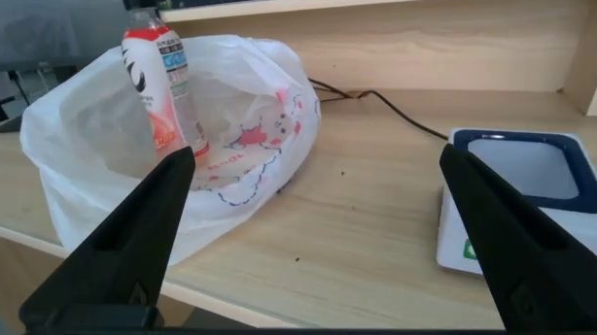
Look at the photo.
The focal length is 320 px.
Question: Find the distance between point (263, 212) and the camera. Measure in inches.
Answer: Point (263, 212) appears at a camera distance of 13.4 inches.

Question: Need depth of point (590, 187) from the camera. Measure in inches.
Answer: In this image, the depth of point (590, 187) is roughly 8.6 inches.

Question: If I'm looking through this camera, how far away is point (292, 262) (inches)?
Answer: Point (292, 262) is at a depth of 11.0 inches.

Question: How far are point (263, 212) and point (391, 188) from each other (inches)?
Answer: The vector from point (263, 212) to point (391, 188) has a length of 5.6 inches.

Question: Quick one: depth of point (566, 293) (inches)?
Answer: Point (566, 293) has a depth from the camera of 2.6 inches.

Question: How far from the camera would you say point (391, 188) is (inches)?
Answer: In this image, the depth of point (391, 188) is roughly 13.9 inches.

